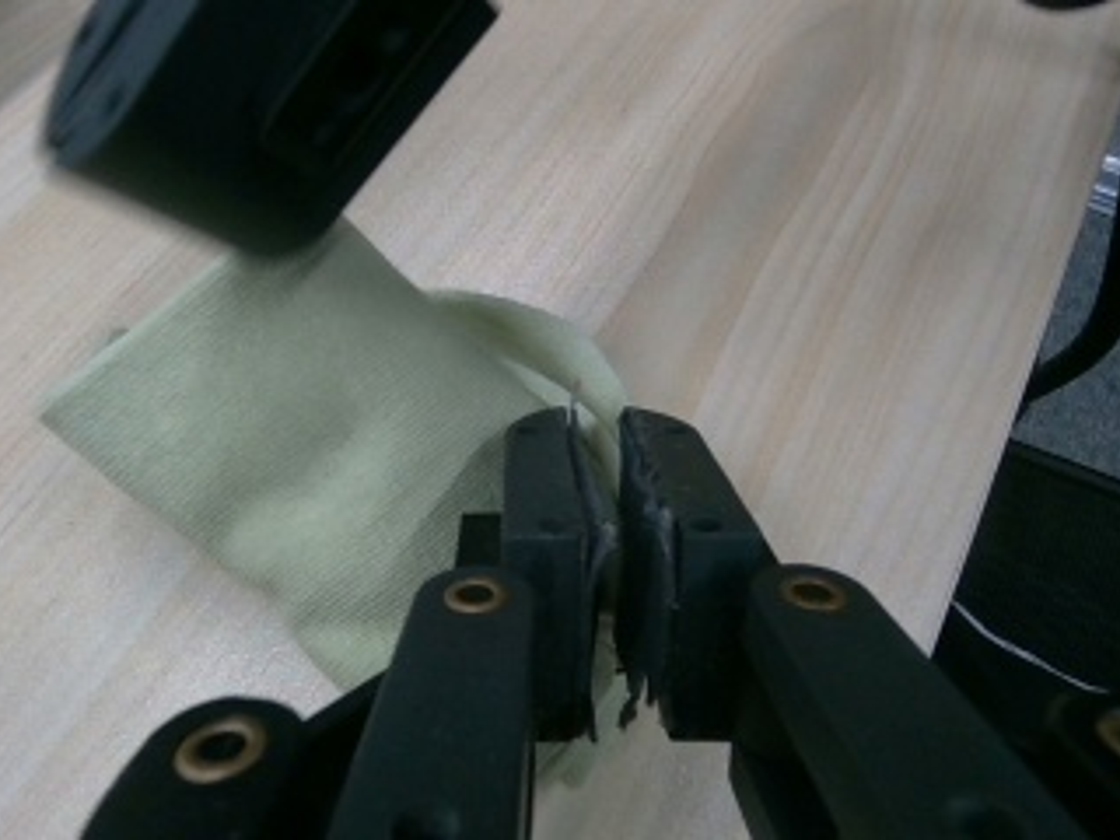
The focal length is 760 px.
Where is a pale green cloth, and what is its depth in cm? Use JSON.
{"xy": [281, 421], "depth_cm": 9.4}
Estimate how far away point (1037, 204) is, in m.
0.158
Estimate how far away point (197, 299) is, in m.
0.093
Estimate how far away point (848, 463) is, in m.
0.134
